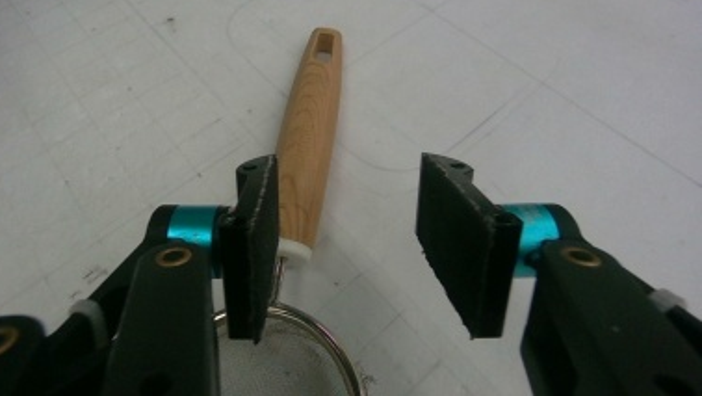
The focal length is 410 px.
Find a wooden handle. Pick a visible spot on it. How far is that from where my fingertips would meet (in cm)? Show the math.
Where the fingertips would meet: pixel (339, 196), depth ≈ 11.2 cm
Wooden handle: pixel (307, 136), depth ≈ 16.1 cm
Forward = object depth - fingertip depth = 16.1 - 11.2 = 4.9 cm
Right of the fingertips ≈ -0.9 cm
Down from the fingertips ≈ -2.1 cm
Distance = sqrt(forward^2 + right^2 + down^2) = sqrt(4.9^2 + (-0.9)^2 + (-2.1)^2) = 5.4 cm
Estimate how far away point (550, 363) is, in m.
0.063
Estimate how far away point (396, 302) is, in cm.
14.4
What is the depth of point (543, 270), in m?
0.066
